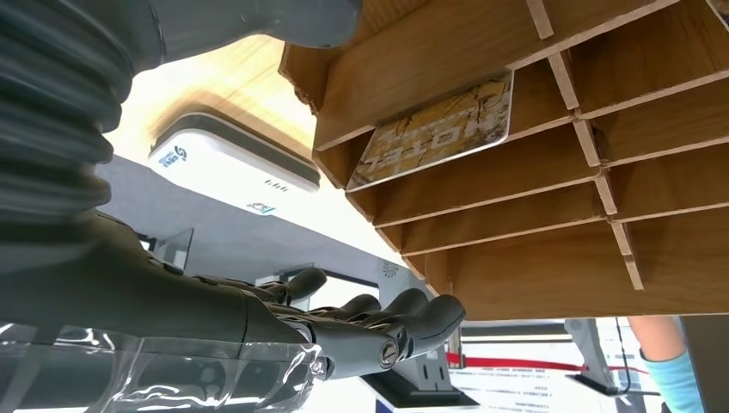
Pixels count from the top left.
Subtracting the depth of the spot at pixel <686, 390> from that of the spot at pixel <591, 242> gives -466 mm.
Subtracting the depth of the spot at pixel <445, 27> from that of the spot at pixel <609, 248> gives 45 mm.
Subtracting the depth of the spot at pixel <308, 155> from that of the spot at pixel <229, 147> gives -55 mm.
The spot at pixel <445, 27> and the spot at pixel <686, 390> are 846 mm apart.
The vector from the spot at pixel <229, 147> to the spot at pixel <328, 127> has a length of 135 mm.
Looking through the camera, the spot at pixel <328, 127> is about 164 mm away.
